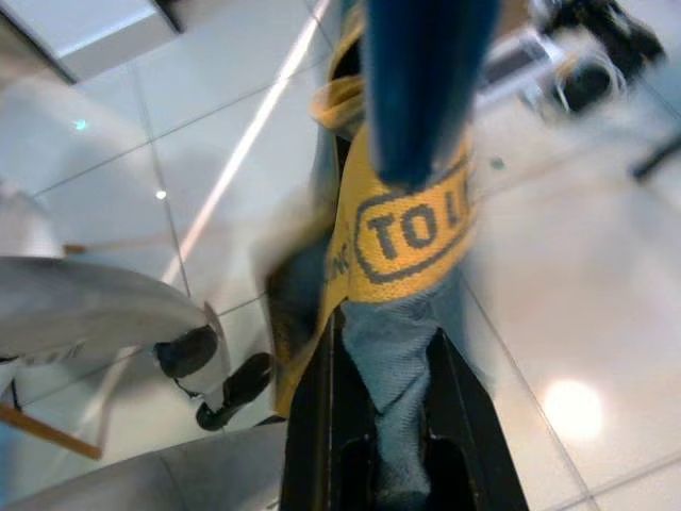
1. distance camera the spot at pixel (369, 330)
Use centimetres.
7.5
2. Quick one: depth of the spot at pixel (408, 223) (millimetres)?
69
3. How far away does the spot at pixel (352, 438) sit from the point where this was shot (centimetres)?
6.6
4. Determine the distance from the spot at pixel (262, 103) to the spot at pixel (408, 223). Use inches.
43.4
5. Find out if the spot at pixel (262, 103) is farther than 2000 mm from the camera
No
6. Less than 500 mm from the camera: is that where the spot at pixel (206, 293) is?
No
